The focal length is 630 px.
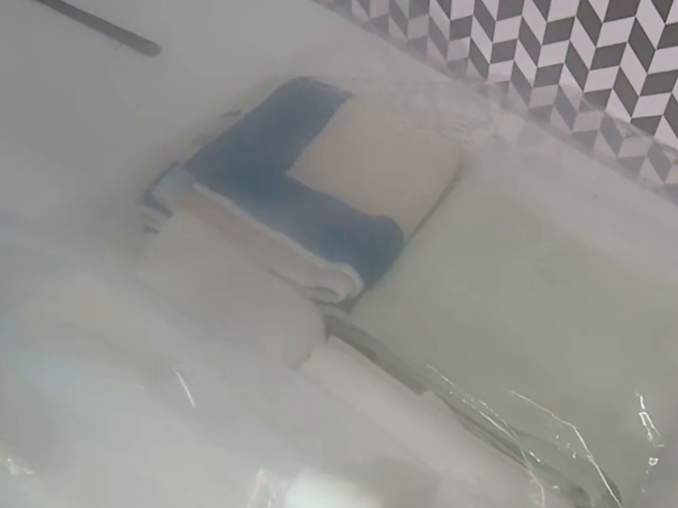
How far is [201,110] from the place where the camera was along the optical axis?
22.45 inches

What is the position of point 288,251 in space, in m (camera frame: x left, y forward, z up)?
(0.032, 0.457, 0.000)

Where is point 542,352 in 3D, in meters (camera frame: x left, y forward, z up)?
(-0.142, 0.417, -0.064)

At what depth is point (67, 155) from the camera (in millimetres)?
527

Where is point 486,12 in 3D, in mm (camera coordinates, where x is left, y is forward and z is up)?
(-135, 572, 197)

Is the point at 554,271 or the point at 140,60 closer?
the point at 554,271

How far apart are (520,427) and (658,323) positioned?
15.0 centimetres

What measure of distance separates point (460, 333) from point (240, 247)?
0.536ft

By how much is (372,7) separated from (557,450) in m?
0.459

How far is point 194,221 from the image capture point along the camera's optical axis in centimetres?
47.7

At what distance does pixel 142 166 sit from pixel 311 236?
14.7cm

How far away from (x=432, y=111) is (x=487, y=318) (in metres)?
0.227

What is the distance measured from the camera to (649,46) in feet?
1.597

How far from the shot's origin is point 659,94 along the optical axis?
496mm

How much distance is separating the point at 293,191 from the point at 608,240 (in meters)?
0.255

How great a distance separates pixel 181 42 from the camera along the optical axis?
637mm

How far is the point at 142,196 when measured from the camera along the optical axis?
0.495 meters

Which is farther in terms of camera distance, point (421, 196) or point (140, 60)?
point (140, 60)

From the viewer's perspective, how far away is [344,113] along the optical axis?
571 mm

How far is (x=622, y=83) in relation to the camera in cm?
51.5
